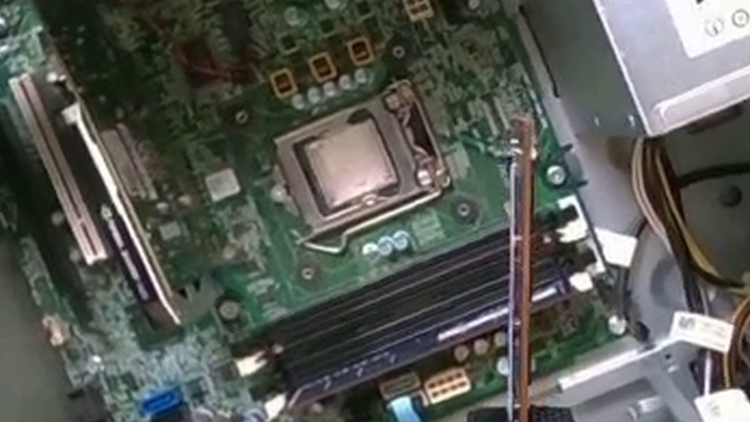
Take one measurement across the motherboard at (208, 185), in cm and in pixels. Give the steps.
Real size ~ 24.6 cm
Edge pixels: (20, 260), (529, 59)
Apparent size = sqrt((529 - 20)**2 + (260 - 59)**2) = 547 px
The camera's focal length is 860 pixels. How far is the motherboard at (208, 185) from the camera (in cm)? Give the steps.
Distance = focal length * real size / apparent size = 860 * 24.6 / 547 = 38.7 cm
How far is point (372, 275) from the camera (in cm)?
38.2
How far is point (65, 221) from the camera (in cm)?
37.1
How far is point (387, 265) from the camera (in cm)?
38.2
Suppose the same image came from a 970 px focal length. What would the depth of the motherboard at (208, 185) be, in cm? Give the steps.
Distance = focal length * real size / apparent size = 970 * 24.6 / 547 = 43.6 cm
